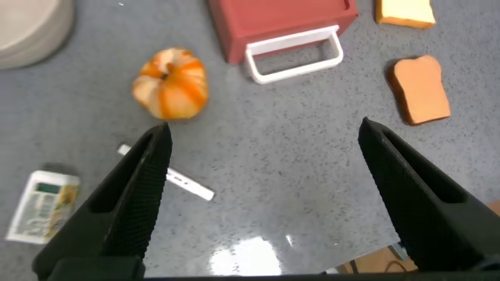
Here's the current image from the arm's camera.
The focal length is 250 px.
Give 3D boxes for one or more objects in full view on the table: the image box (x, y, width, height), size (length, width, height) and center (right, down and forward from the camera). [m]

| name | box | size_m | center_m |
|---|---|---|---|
| orange pumpkin | [132, 48, 77, 71] | [0.106, 0.096, 0.048] | [-0.109, -0.078, 0.354] |
| toy bread slice | [388, 55, 63, 71] | [0.112, 0.095, 0.024] | [0.292, -0.086, 0.442] |

